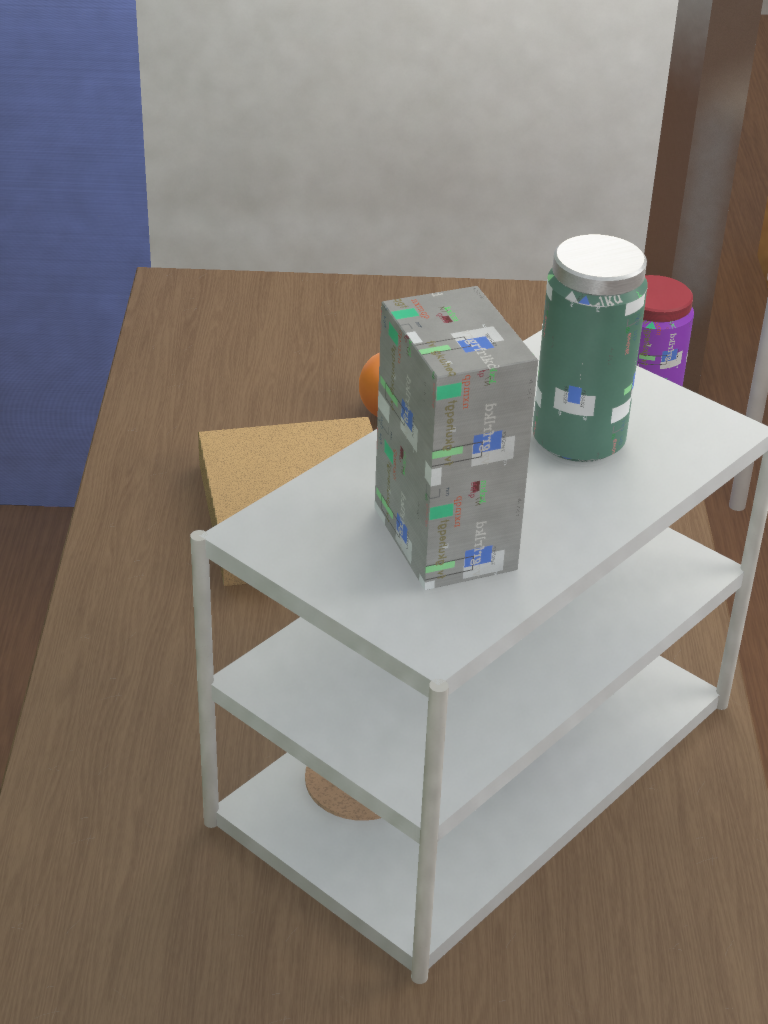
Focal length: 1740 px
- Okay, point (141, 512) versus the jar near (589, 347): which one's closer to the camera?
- the jar near (589, 347)
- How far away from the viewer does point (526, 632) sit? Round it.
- 1.1 m
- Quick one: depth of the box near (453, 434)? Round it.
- 1.1 m
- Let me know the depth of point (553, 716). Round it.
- 1.2 m
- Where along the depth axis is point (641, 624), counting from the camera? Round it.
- 1.3 m
